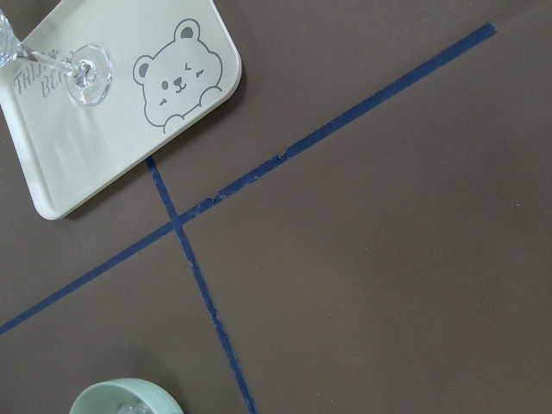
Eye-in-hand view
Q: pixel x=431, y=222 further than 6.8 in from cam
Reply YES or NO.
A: YES
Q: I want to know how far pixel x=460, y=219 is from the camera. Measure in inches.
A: Maybe 11.9 in.
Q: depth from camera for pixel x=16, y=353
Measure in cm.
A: That's 50.7 cm.
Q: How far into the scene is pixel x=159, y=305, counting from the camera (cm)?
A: Somewhere near 41.6 cm.
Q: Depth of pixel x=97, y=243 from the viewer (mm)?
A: 451 mm or so.
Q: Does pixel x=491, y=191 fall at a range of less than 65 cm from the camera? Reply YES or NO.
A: YES
